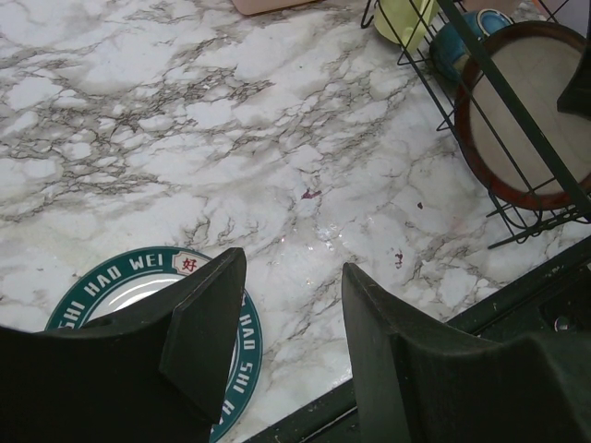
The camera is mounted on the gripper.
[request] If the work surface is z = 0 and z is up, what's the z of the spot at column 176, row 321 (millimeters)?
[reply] 310
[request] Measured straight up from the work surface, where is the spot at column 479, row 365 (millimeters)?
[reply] 357
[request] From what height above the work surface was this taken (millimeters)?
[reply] 399
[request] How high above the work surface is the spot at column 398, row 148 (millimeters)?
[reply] 0
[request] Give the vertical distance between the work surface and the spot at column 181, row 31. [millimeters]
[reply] 0
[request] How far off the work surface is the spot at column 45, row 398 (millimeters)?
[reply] 343
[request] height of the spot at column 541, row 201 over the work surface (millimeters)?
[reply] 65
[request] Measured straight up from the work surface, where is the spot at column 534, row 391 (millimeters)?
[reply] 365
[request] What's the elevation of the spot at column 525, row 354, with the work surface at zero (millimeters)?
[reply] 365
